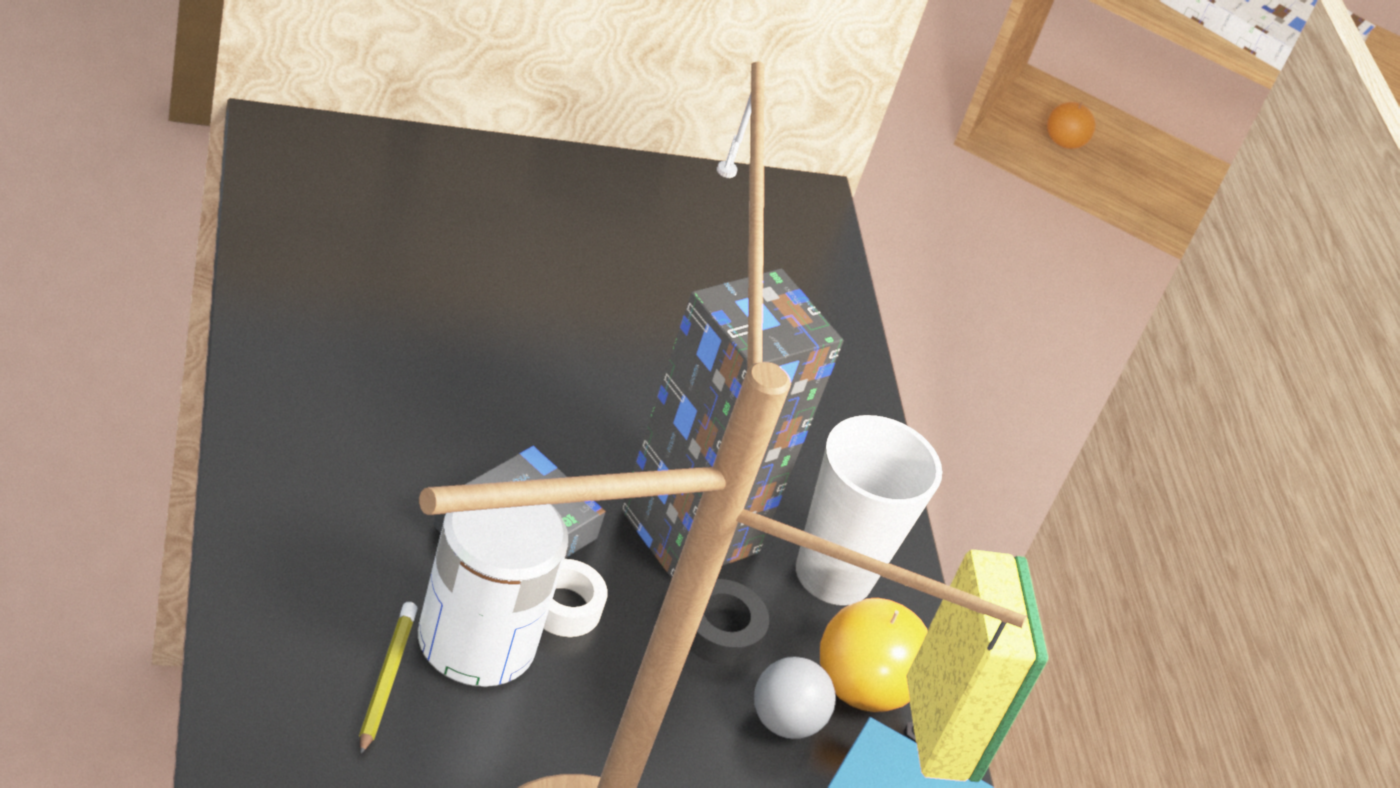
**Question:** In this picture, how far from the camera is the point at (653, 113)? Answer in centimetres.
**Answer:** 172cm

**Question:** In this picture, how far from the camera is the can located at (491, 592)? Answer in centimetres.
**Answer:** 125cm

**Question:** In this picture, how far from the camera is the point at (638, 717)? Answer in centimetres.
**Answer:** 112cm

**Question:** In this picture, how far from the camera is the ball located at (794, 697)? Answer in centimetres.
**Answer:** 132cm

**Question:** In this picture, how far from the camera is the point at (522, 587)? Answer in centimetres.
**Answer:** 125cm

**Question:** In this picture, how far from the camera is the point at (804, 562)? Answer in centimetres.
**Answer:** 143cm

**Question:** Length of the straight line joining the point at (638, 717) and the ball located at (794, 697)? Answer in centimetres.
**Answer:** 22cm

